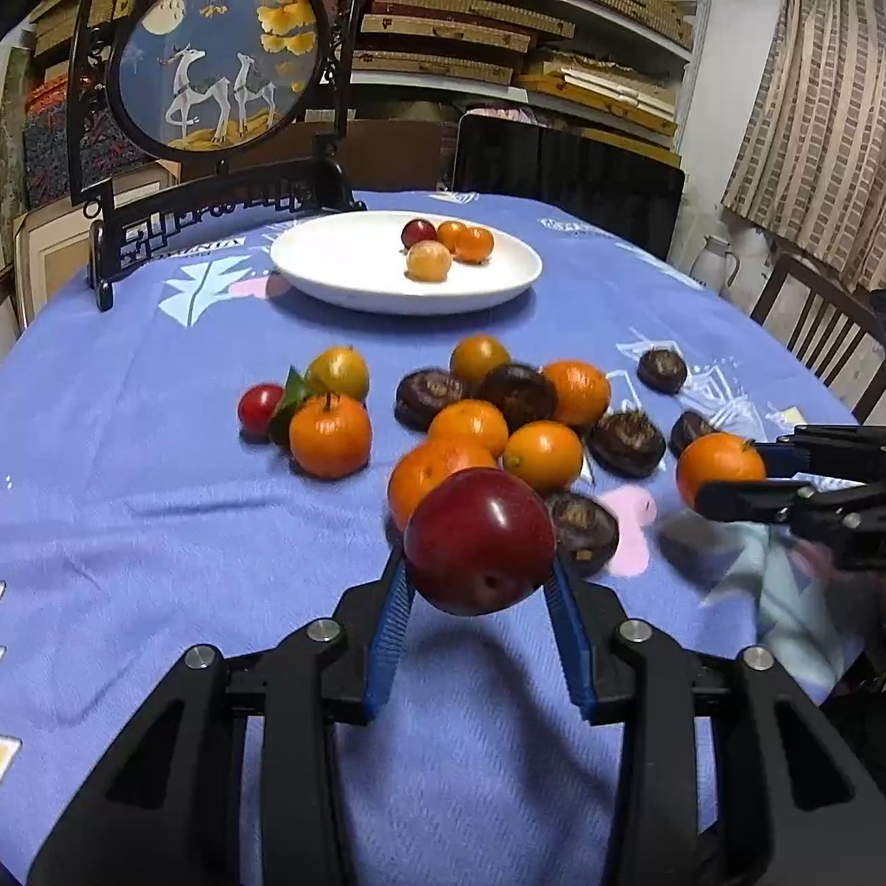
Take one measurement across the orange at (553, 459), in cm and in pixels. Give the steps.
Physical size ≈ 3.7 cm
Edge pixels: (514, 433), (578, 476)
Size in pixels = √((578 - 514)² + (476 - 433)²) = 77 px
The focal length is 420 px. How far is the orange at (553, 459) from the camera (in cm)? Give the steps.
Depth = focal length × physical size / size in pixels = 420 × 3.7 / 77 = 20.2 cm
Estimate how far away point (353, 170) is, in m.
1.056
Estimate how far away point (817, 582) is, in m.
0.167
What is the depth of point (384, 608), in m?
0.085
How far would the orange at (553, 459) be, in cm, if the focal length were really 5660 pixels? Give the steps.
Depth = focal length × physical size / size in pixels = 5660 × 3.7 / 77 = 272.0 cm
